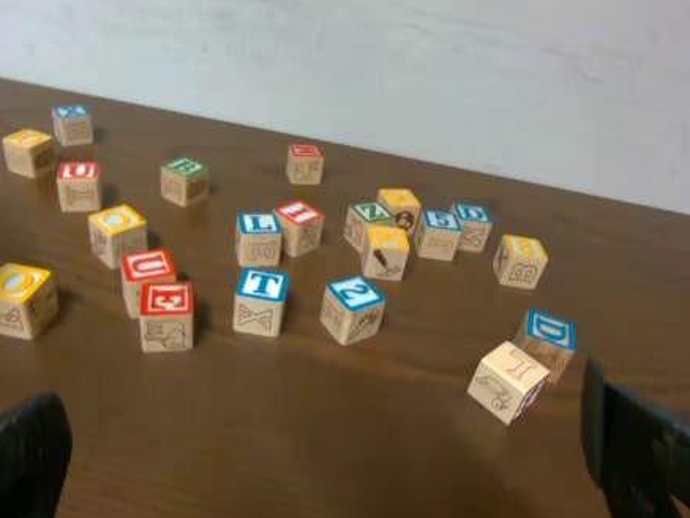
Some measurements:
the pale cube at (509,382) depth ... 29.1 cm
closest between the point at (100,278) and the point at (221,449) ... the point at (221,449)
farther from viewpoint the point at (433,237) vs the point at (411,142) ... the point at (411,142)
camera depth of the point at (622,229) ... 54.3 cm
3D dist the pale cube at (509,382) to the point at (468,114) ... 36.2 cm
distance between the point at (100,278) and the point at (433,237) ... 25.6 cm
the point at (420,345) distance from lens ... 34.5 cm
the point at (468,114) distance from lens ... 56.9 cm
